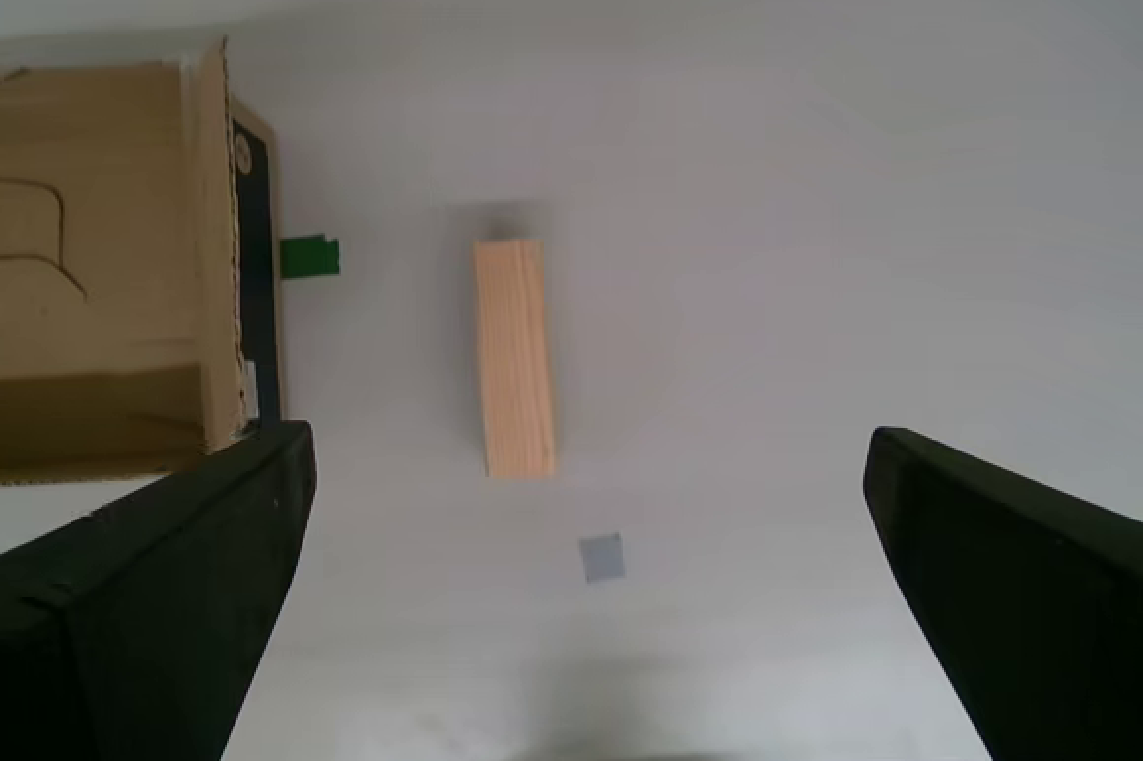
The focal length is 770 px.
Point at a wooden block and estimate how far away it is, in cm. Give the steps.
Position in the image: (515, 367)
Endpoints: (506, 241), (521, 477)
Size in the image = sqrt((521 - 506)**2 + (477 - 241)**2) = 236 px
Actual size ~ 12.4 cm
Distance = focal length * actual size / size in the image = 770 * 12.4 / 236 = 40.5 cm
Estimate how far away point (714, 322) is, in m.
0.46
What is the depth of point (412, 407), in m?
0.46
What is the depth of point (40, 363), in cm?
46.2
